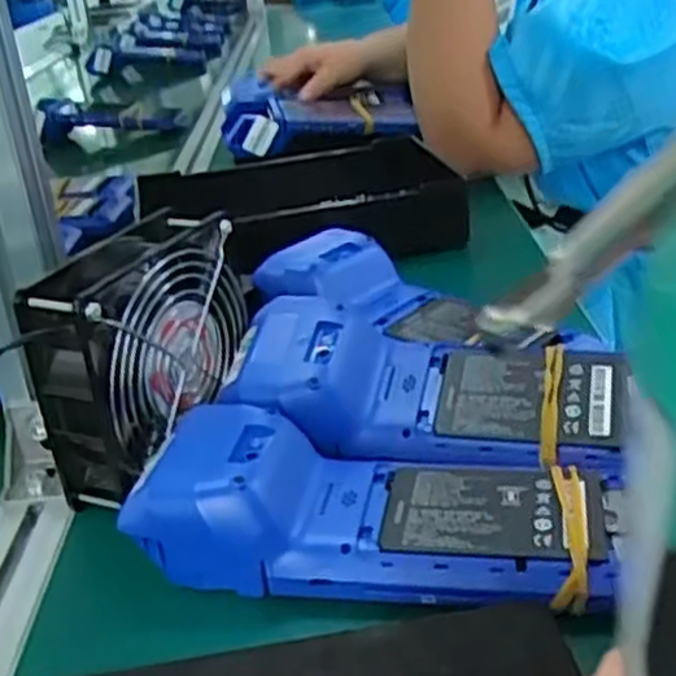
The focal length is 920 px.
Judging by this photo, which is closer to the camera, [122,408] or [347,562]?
[347,562]

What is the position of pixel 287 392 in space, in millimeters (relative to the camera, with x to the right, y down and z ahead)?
(-24, 26, 441)

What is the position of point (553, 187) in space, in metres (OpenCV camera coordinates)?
(0.212, -0.148, 0.896)

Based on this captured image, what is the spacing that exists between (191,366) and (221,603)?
4.70 inches

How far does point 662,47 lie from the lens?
772 millimetres

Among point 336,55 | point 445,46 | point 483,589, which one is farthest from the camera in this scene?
point 336,55

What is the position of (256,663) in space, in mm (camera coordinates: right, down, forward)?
(-30, 119, 341)

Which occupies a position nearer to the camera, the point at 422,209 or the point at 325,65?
the point at 422,209

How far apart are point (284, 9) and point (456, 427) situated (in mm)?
1705

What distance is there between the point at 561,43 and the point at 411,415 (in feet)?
1.530

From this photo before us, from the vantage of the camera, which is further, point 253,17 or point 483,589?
point 253,17

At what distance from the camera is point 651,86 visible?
0.793 m

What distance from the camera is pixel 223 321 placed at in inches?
18.82

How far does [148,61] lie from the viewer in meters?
1.458

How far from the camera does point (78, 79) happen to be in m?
1.800

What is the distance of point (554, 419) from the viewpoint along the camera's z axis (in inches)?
17.25

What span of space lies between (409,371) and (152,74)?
1.158 m

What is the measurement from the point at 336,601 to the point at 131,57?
1.237 meters

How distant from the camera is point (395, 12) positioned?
2375 mm

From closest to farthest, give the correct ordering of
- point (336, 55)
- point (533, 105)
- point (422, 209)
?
point (422, 209) < point (533, 105) < point (336, 55)

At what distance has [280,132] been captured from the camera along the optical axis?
0.923 m

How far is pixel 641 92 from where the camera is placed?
79.1 centimetres

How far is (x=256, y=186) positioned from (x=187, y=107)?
0.906 m
